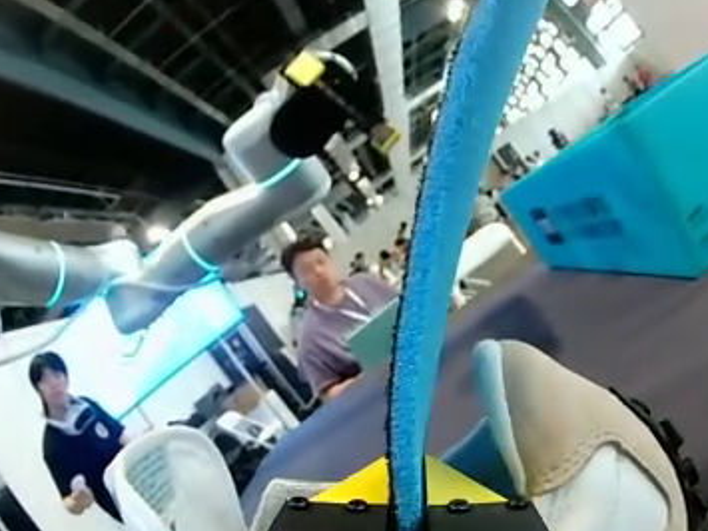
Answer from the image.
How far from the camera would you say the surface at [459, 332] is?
64.2 centimetres
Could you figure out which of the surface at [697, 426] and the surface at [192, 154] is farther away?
The surface at [192, 154]
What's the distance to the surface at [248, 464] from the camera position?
320.5 centimetres
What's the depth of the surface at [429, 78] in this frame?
796.4 centimetres
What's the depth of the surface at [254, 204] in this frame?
62.7 centimetres
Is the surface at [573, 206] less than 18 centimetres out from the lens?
No
